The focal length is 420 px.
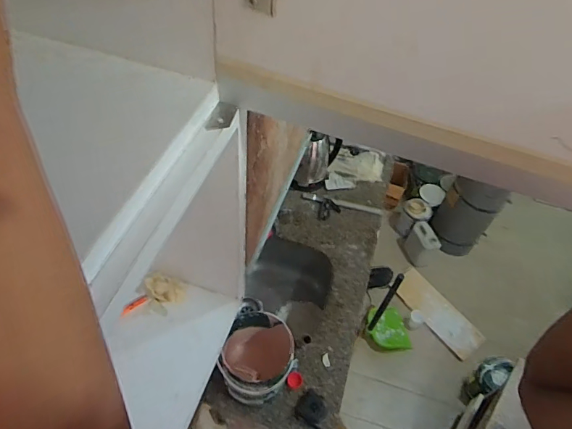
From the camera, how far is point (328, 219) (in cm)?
156.8

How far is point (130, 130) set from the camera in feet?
1.01

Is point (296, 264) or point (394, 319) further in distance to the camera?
point (394, 319)

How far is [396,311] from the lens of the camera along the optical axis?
2259 mm

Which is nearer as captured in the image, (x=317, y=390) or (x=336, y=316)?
(x=317, y=390)

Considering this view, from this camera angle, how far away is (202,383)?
21.80 inches

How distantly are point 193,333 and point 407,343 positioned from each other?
1.87 metres

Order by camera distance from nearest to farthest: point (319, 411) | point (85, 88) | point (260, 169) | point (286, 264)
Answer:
point (85, 88), point (260, 169), point (319, 411), point (286, 264)

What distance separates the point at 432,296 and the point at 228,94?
7.300ft

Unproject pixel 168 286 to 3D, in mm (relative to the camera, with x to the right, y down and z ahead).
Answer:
(-166, 102, 597)

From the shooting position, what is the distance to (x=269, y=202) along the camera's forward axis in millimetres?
614

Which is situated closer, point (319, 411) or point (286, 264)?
point (319, 411)

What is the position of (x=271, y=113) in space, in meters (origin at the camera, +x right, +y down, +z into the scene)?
(-0.012, -0.085, 0.355)

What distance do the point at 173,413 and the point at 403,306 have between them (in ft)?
6.42

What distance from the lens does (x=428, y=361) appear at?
2188 mm

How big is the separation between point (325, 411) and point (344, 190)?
0.84m

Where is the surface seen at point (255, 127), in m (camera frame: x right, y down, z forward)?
(-0.031, -0.088, 0.424)

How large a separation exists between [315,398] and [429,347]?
1.31 meters

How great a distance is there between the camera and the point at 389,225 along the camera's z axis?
2804 millimetres

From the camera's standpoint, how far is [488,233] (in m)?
2.57

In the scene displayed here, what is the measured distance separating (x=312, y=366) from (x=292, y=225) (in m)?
0.50

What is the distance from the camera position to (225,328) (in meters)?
0.60

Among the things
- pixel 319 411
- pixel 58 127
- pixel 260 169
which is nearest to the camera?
pixel 58 127
